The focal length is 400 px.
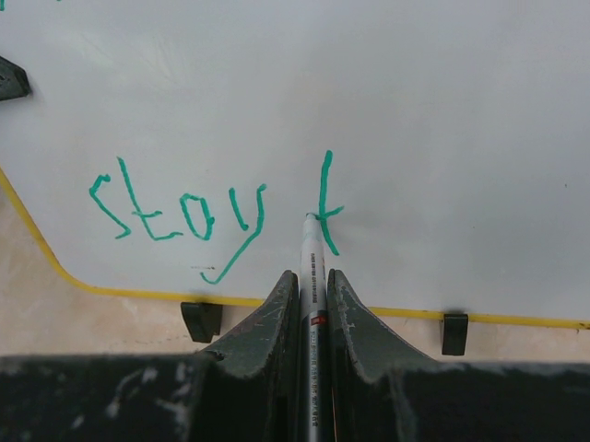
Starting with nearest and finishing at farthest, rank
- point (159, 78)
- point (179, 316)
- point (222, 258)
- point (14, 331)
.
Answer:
1. point (159, 78)
2. point (222, 258)
3. point (179, 316)
4. point (14, 331)

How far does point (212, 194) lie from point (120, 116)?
0.180ft

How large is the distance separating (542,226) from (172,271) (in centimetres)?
20.4

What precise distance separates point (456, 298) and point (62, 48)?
225 mm

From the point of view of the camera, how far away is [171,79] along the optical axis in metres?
0.175

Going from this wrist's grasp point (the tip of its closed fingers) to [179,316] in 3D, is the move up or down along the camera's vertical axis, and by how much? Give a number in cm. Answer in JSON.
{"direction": "down", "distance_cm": 4.6}

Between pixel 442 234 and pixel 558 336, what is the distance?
0.375 ft

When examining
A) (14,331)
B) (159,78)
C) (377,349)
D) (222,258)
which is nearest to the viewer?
(377,349)

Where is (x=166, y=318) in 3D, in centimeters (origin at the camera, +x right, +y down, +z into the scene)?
(-9.0, 6.9, 29.0)

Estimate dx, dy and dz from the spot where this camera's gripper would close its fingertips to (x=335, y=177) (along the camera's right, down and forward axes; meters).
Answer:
(0.011, -0.042, 0.038)

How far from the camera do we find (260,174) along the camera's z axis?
0.195m

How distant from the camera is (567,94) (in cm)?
14.3

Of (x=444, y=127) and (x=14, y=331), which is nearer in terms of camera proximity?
(x=444, y=127)

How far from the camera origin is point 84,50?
0.574ft

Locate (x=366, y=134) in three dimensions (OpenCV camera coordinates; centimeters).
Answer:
(3.1, -3.7, 17.1)

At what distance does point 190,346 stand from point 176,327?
0.017 metres

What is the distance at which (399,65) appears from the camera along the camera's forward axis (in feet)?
0.497

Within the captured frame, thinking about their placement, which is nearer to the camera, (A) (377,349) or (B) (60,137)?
(A) (377,349)

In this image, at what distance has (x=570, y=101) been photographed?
14.5 cm

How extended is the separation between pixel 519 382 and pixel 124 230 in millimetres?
235

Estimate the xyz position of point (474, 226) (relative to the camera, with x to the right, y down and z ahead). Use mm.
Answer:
(87, 2, 187)

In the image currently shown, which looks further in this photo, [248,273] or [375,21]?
[248,273]

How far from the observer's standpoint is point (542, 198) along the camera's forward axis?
170 millimetres

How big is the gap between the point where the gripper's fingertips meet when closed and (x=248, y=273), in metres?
0.095

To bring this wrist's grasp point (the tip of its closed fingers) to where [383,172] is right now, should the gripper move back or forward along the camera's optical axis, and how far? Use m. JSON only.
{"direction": "forward", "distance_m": 0.032}

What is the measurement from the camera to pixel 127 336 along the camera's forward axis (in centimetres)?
29.2

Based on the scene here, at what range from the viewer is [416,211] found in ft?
0.619
